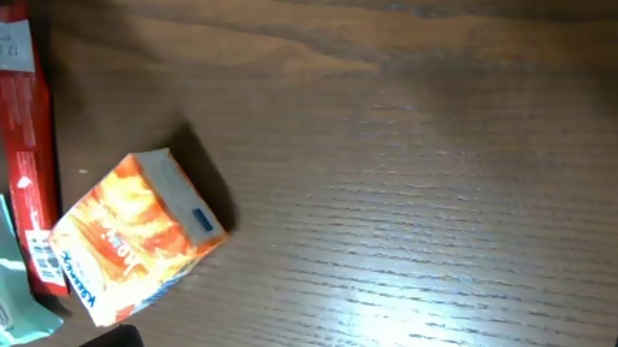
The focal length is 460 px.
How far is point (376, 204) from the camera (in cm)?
19.3
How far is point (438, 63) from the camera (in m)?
0.18
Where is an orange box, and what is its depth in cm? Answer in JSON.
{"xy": [132, 237], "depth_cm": 19.4}
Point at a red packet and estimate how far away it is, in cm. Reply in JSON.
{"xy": [16, 89], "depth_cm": 22.8}
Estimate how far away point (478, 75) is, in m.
0.17
